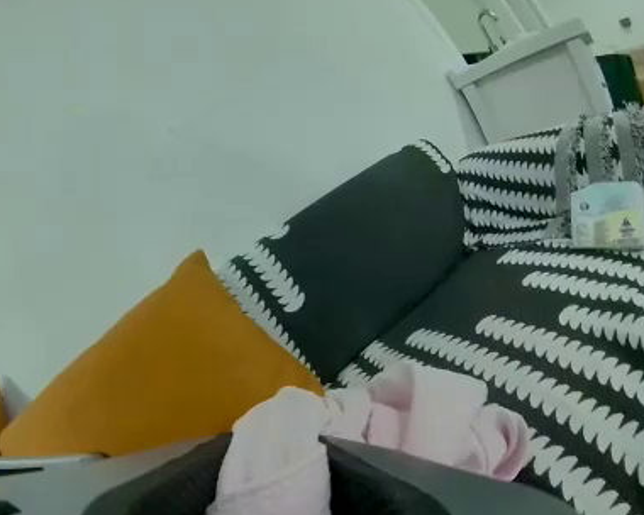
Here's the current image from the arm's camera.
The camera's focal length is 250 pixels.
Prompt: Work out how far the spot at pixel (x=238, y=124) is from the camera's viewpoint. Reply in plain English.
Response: I'd estimate 508 mm.

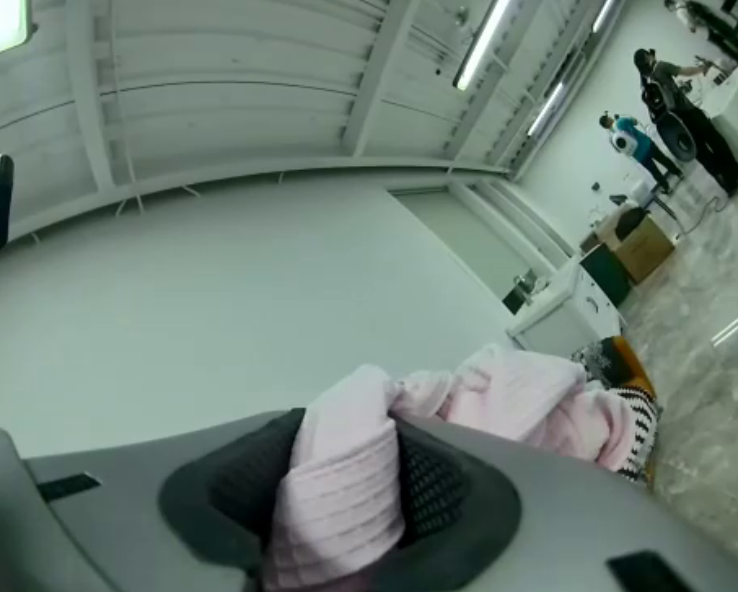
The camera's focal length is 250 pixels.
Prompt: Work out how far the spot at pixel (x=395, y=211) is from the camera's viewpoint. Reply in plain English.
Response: I'd estimate 1957 mm.

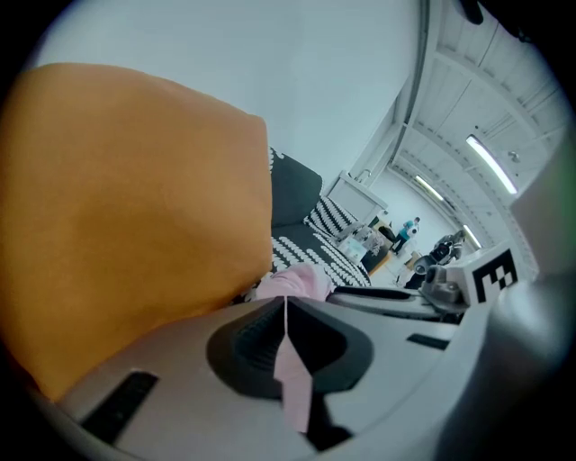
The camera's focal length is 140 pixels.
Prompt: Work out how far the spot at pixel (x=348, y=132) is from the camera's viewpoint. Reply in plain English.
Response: I'd estimate 727 mm.

